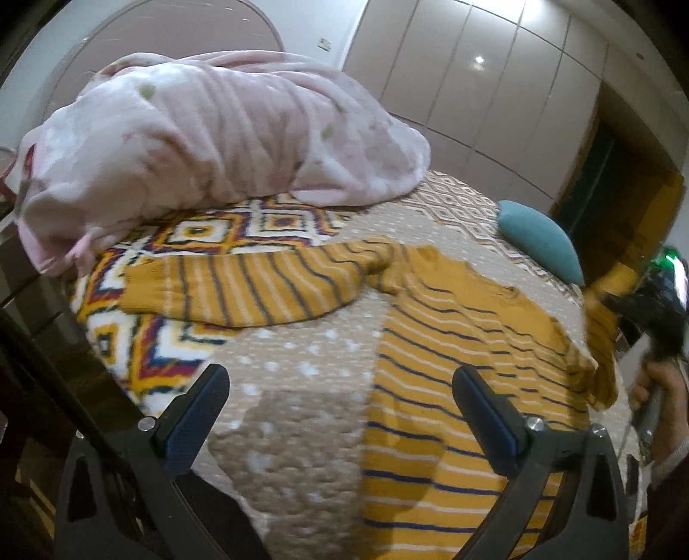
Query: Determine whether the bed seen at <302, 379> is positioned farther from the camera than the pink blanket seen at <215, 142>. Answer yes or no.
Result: no
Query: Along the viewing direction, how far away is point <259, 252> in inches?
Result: 14 in
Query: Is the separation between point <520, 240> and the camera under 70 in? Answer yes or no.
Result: yes
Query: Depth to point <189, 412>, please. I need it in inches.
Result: 3 in
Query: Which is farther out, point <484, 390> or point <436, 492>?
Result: point <436, 492>
